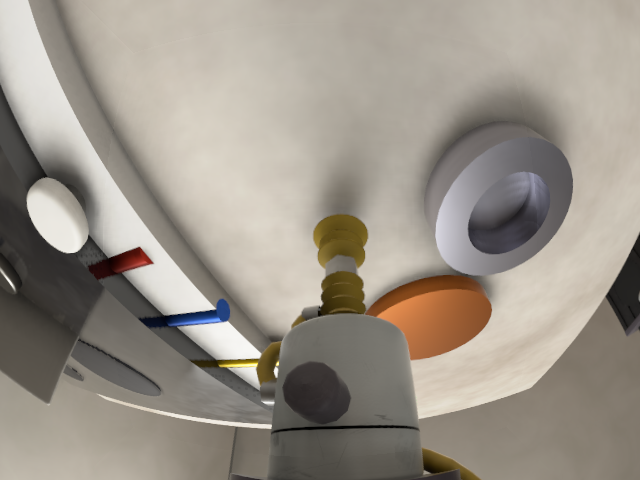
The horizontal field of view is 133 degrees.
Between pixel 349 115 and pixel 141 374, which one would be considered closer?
pixel 349 115

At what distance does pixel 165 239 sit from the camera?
0.133 m

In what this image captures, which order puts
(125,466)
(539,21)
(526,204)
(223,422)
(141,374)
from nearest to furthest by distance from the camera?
(539,21) → (526,204) → (141,374) → (223,422) → (125,466)

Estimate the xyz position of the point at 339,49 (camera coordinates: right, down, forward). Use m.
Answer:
(0.007, -0.071, 0.086)

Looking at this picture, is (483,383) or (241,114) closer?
(241,114)

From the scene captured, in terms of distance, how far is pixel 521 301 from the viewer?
7.26 inches

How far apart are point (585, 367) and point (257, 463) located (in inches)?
85.32

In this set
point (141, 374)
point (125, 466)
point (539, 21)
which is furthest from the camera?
point (125, 466)

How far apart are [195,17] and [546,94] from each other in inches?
6.08

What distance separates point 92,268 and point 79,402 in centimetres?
108.9

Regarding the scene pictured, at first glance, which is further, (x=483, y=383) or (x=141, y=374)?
(x=483, y=383)

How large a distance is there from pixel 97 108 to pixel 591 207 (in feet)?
0.966

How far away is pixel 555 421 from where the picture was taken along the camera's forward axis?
909 millimetres

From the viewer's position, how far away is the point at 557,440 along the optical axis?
0.822 meters

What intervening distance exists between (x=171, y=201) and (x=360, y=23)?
0.402 feet

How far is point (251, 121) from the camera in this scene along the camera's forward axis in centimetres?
10.5

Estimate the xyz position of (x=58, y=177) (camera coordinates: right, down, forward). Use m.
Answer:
(-0.141, -0.034, 0.099)

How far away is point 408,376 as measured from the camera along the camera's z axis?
0.063m

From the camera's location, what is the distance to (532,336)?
0.229 m

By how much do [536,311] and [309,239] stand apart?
8.78 inches

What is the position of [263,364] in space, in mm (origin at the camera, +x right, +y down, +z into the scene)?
(-19, 41, 84)

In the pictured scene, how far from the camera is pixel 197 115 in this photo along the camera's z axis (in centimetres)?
10.3

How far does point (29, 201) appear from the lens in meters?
0.083
